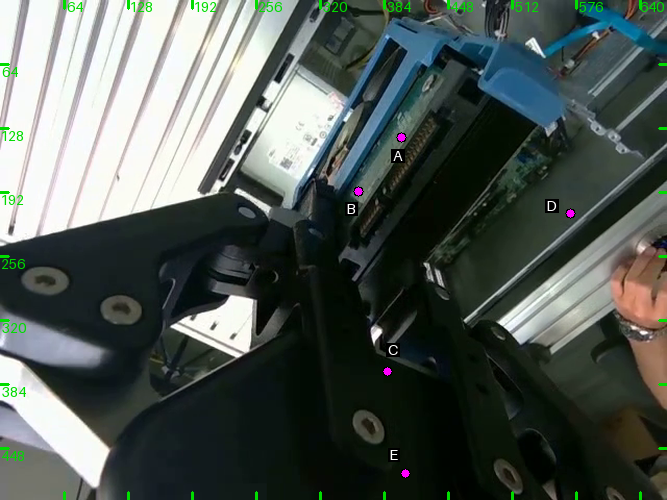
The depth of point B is 14 cm.
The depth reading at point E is 7 cm.
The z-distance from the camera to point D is 43 cm.
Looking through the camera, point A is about 13 cm away.
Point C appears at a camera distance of 9 cm.
